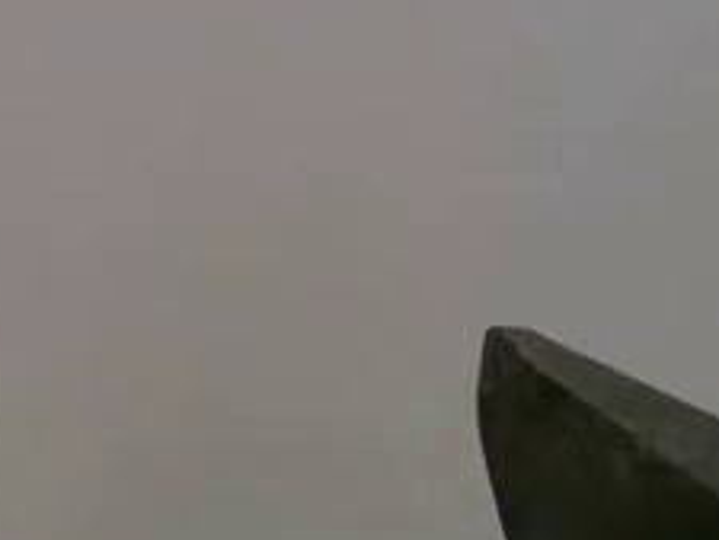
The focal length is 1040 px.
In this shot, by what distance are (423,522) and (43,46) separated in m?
0.149

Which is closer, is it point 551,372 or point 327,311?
point 551,372

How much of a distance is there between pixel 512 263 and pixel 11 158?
0.125 metres

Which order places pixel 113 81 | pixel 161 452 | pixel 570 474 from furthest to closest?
pixel 113 81
pixel 161 452
pixel 570 474

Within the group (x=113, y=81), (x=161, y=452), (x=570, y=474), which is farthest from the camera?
(x=113, y=81)

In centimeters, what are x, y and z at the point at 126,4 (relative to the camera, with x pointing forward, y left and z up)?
(27.0, 6.2, 7.1)

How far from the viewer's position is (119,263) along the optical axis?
24.4cm

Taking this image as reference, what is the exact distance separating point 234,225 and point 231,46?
0.169 ft

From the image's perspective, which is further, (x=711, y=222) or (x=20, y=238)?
(x=711, y=222)

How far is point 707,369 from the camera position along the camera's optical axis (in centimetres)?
26.5

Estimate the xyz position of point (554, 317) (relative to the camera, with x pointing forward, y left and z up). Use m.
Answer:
(0.262, -0.044, -0.011)

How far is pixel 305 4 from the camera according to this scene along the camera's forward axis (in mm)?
280

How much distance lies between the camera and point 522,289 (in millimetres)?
263

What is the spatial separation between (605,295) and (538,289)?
0.016m

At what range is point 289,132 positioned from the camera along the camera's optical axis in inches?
10.46

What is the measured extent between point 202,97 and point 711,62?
0.442 feet

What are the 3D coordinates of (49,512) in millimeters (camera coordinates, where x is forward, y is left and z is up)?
(221, 67, -53)

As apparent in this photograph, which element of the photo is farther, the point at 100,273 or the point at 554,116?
the point at 554,116

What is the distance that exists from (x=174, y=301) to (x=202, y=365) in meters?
0.017

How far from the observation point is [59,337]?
0.769 ft

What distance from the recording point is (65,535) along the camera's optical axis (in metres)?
0.220

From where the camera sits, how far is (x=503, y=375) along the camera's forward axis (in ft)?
0.329

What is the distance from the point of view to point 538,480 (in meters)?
0.086
